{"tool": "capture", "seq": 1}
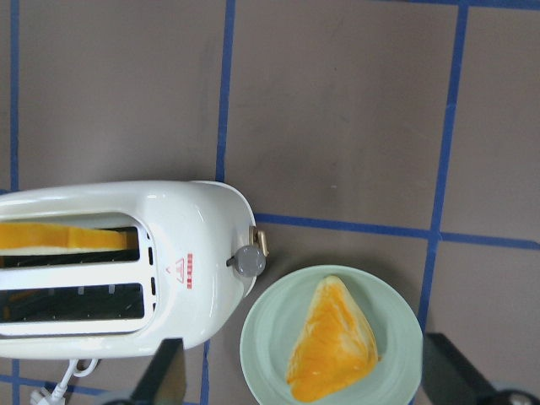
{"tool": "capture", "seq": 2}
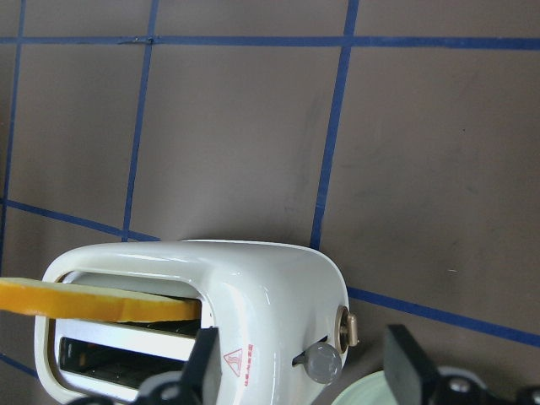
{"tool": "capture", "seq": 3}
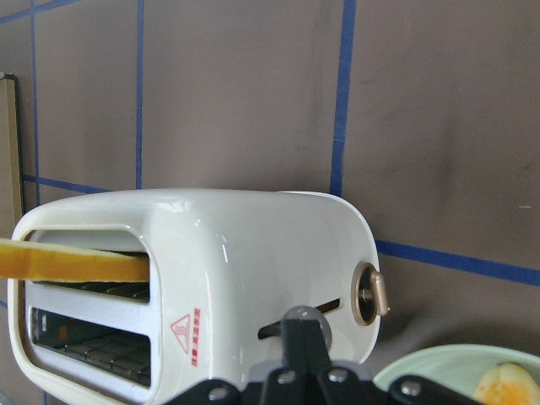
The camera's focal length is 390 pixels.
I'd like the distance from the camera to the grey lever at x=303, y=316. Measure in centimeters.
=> 16.6
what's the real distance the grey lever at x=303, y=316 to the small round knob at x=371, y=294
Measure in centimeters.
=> 9.1
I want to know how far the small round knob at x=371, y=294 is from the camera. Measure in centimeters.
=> 24.2
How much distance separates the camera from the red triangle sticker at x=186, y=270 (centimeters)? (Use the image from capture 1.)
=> 27.8
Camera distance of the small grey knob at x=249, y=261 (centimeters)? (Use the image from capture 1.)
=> 29.7
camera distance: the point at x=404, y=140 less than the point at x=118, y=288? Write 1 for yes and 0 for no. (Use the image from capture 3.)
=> 0
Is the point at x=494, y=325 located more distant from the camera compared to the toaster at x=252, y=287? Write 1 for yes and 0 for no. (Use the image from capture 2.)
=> 1
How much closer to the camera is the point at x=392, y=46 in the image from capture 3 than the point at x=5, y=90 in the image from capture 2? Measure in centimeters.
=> 30.7
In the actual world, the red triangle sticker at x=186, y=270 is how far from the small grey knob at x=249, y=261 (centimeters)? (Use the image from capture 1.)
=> 4.7
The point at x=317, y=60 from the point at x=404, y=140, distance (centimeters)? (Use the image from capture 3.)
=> 9.5
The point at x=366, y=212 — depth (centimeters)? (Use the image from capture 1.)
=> 43.0
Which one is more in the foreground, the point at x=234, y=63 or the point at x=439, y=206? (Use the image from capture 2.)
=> point at x=439, y=206
